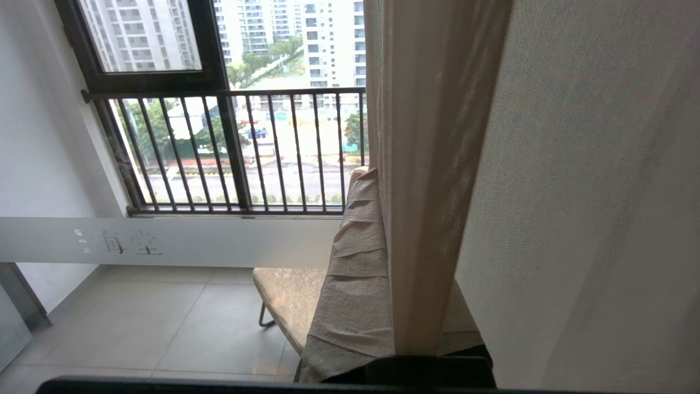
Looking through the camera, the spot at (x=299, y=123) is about 1.73m away.
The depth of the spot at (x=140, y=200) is 2.05m.
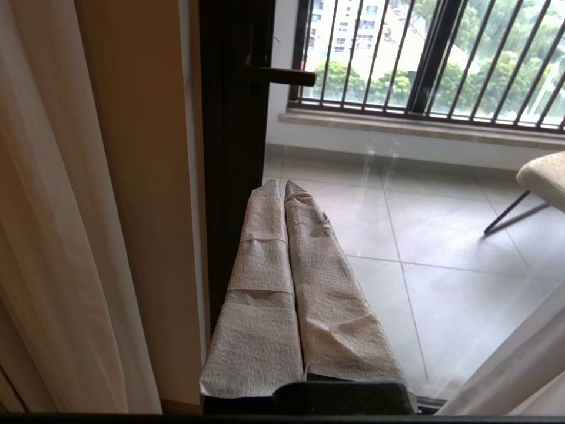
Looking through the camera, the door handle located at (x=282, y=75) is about 0.53m away.
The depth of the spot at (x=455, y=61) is 1.97m.
